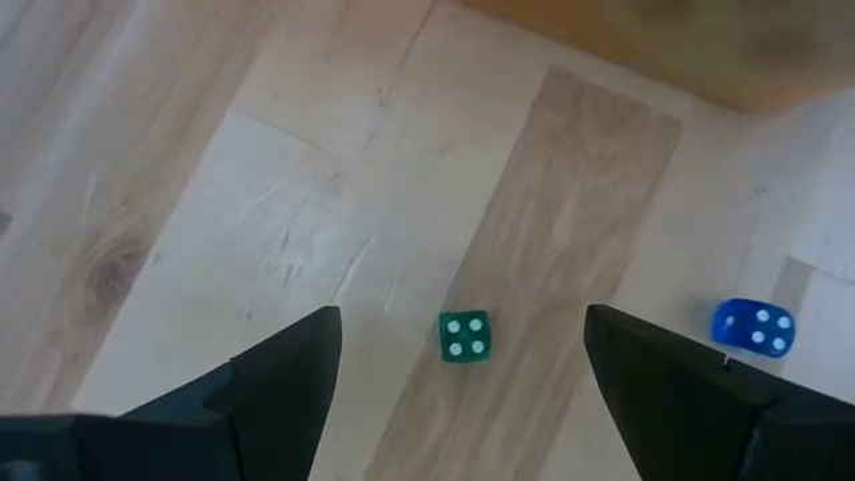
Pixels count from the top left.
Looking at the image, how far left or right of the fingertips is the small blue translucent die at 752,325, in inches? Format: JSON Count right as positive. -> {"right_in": 3.0}
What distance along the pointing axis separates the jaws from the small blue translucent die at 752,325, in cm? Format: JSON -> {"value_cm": 0.6}
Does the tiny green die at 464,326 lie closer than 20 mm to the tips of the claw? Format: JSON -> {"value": true}
